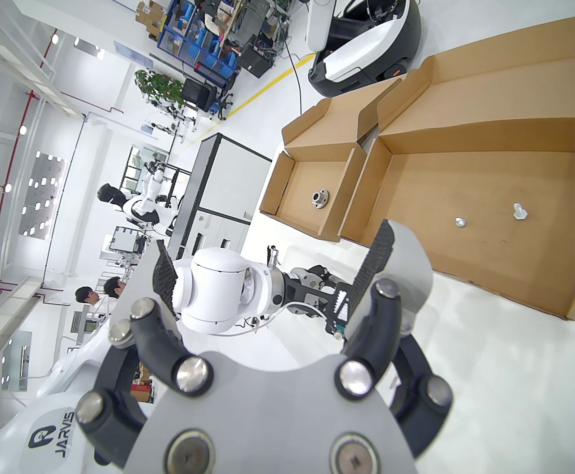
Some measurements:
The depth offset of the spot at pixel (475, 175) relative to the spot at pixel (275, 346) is -28.8 centimeters.
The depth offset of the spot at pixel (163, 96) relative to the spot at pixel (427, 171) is 419.5 centimeters.
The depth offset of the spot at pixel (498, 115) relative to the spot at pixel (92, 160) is -477.1 centimeters.
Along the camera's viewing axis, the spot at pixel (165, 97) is 457.7 centimeters out.
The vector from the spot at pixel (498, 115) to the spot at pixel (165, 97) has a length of 579.7 centimeters.
